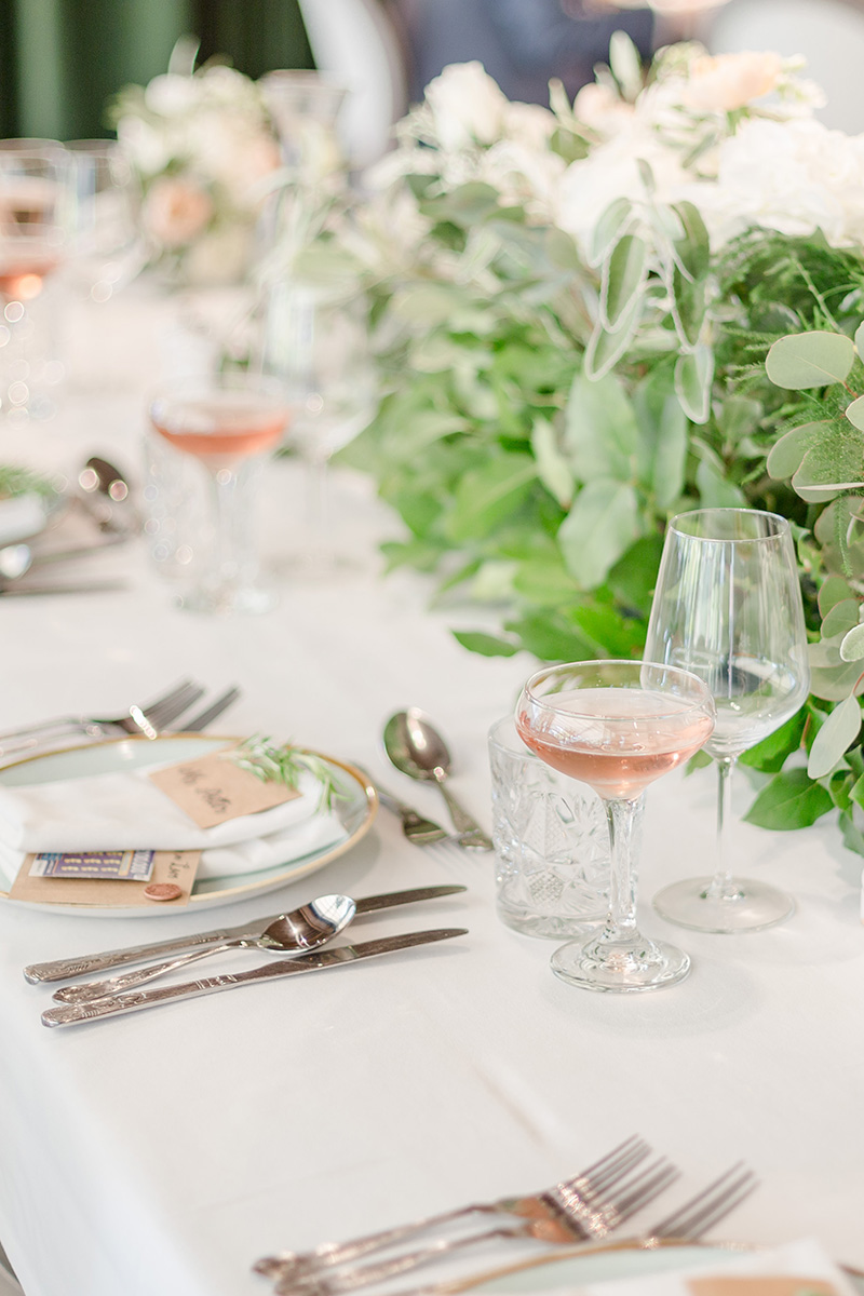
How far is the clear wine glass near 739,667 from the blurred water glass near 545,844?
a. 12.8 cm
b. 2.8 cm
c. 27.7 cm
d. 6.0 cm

a. 12.8 cm

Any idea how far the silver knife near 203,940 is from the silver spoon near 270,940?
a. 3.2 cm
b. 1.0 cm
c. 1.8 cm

a. 3.2 cm

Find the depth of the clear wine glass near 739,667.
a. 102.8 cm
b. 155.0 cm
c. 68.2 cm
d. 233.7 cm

a. 102.8 cm

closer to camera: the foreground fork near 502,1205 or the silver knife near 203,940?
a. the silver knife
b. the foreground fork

b. the foreground fork

